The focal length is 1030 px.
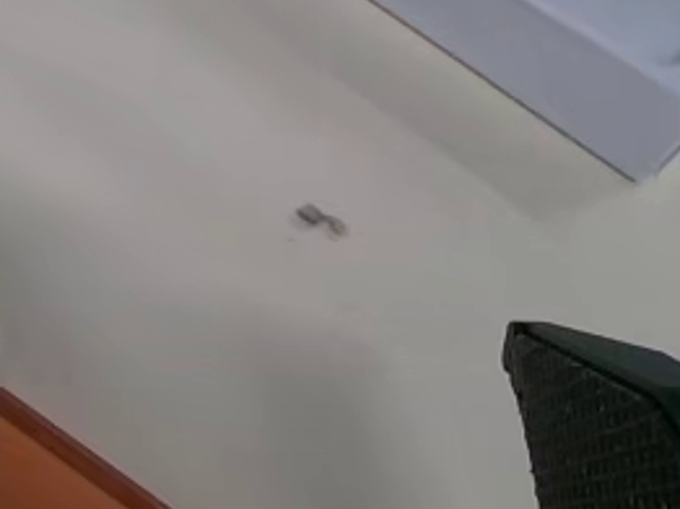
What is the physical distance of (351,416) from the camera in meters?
0.152

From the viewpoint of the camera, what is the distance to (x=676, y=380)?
0.273 feet

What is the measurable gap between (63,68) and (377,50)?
61 mm

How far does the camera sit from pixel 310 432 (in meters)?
0.148

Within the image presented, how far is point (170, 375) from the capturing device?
14.9cm

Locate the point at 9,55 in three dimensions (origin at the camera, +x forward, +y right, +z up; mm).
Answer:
(176, -59, 36)

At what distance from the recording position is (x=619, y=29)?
202 mm

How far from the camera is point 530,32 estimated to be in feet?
0.626

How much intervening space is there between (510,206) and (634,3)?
51mm

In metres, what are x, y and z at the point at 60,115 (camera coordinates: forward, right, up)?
(0.171, -0.048, 0.024)

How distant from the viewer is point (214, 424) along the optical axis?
14.5cm

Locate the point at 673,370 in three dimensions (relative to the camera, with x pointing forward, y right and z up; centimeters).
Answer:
(8.7, 2.6, -0.9)

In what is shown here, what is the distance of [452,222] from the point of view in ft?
0.598

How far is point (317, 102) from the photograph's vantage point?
0.189m
